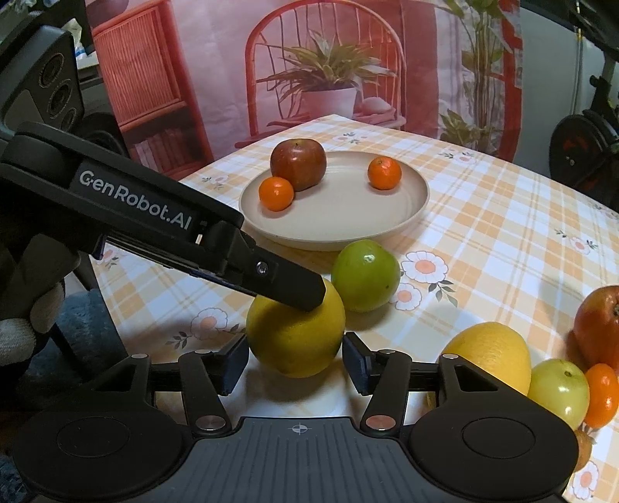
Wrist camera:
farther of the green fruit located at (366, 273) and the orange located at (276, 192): orange
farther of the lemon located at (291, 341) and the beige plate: beige plate
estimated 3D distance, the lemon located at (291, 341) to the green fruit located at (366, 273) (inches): 3
